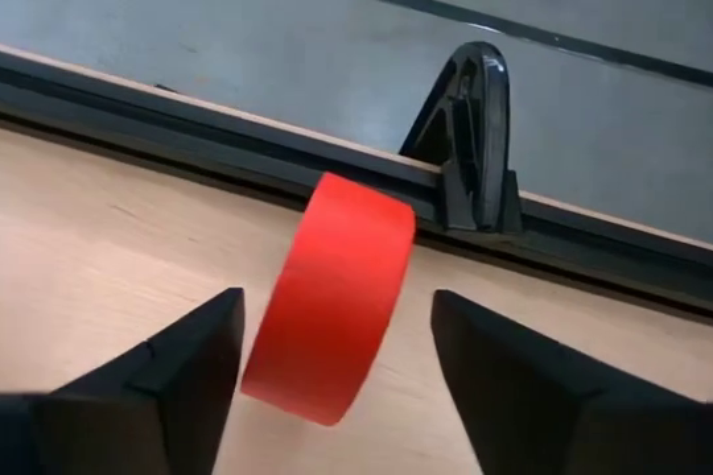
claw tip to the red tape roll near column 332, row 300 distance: 2.2 cm
